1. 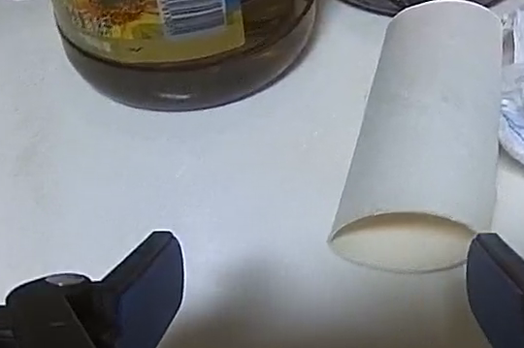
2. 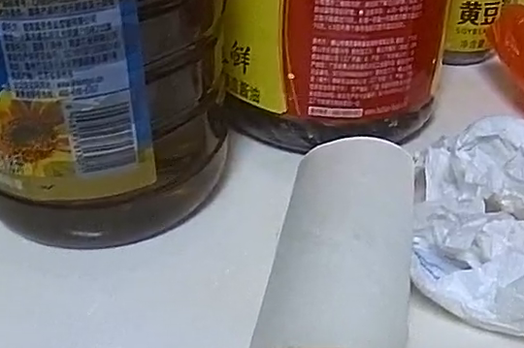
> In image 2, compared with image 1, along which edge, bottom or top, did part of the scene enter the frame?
top
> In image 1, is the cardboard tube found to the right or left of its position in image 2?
right
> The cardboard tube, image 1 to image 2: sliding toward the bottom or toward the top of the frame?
toward the bottom
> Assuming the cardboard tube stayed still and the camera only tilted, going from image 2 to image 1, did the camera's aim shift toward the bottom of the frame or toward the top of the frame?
toward the bottom of the frame
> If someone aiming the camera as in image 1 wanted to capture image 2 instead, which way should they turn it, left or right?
right
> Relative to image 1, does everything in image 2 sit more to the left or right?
left
